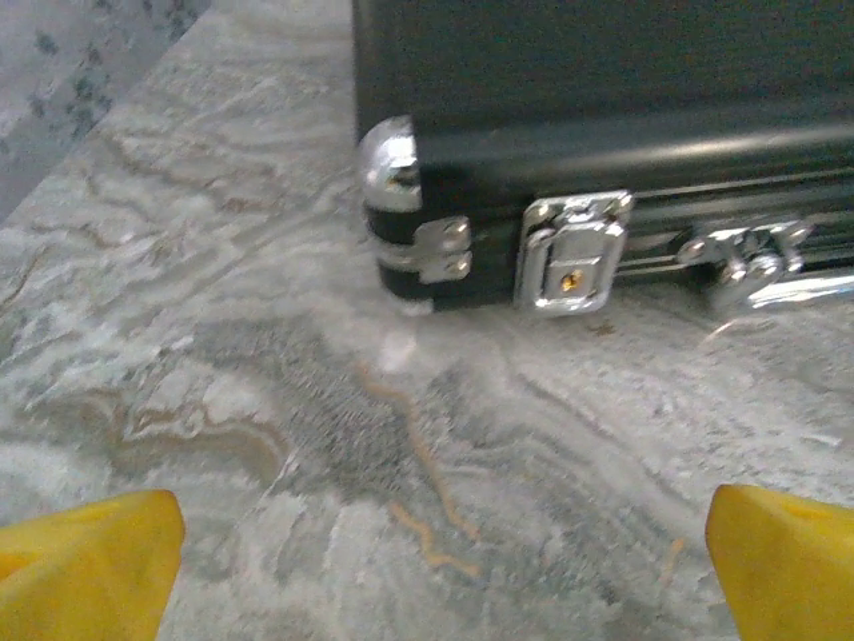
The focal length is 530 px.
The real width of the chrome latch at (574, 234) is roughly 1.1 inches.
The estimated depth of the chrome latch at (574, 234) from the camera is 5.1 inches.
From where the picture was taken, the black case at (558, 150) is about 4.8 inches away.
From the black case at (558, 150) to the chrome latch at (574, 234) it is 0.8 inches.
